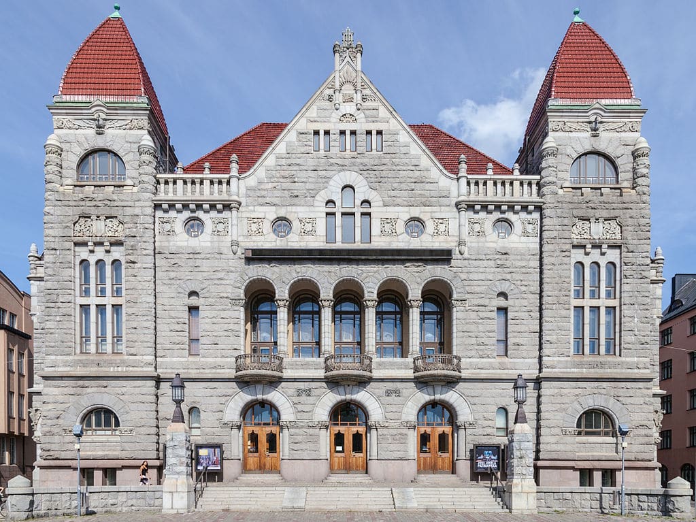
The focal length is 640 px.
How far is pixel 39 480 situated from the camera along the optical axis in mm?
30117

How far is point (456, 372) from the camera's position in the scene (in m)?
31.0

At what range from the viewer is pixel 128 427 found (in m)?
30.4

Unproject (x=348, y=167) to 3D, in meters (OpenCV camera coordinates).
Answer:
(0.03, -4.72, 32.66)

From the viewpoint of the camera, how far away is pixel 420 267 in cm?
3219

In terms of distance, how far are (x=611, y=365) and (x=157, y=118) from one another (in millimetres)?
26136

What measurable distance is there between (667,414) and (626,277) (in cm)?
2597

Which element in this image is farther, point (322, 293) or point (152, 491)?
point (322, 293)

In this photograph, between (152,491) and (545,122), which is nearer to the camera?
(152,491)

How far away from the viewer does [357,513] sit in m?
26.4

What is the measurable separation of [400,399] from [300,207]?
35.2 feet

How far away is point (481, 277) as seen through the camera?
32.1m

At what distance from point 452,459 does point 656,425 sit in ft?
33.0

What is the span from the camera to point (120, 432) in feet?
99.5

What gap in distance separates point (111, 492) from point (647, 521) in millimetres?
21628

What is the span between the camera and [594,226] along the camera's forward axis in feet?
105

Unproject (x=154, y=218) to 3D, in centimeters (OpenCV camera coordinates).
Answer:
(-960, -213, 3199)

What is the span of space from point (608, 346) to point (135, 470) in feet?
77.1

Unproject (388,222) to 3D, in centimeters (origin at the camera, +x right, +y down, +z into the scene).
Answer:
(205, -192, 3241)

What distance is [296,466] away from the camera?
31124mm
